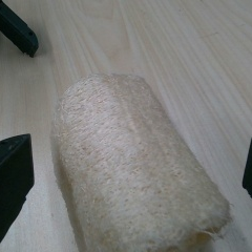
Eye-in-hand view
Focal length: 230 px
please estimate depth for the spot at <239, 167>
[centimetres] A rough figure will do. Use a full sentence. The camera sees the spot at <239, 167> at a depth of 14 cm.
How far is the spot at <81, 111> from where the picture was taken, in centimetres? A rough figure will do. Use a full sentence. The estimated depth of the spot at <81, 111> from the camera is 10 cm.
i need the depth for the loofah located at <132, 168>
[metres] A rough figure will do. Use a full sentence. From where the picture was taken, the loofah located at <132, 168> is about 0.08 m away.
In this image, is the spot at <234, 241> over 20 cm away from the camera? No
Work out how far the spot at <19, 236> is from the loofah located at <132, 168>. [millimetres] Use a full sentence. A straight line from the spot at <19, 236> to the loofah located at <132, 168> would be 92 mm long.
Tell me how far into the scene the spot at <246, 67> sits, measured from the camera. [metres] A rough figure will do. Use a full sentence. The range from the camera to the spot at <246, 67> is 0.19 m.
